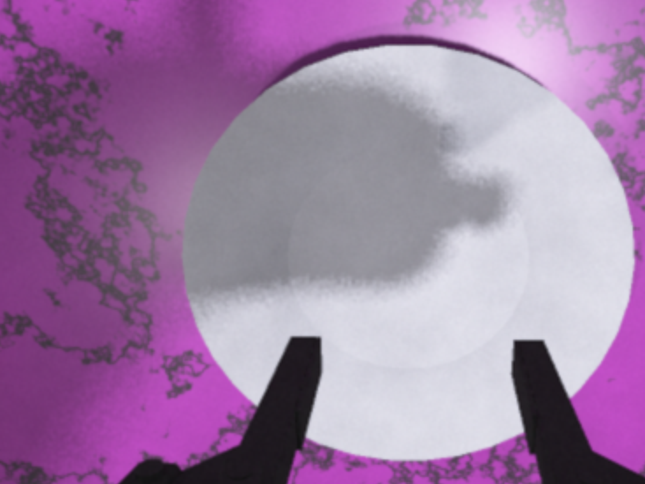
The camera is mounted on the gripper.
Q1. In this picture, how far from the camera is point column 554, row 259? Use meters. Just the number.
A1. 0.233

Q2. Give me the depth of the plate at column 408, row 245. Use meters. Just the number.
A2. 0.243

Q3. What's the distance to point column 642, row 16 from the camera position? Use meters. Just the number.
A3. 0.208

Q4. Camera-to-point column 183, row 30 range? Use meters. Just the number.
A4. 0.230

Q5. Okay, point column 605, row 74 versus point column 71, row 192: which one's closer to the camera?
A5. point column 605, row 74

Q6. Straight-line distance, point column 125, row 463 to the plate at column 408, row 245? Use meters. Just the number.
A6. 0.158

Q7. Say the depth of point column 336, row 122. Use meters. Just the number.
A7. 0.223

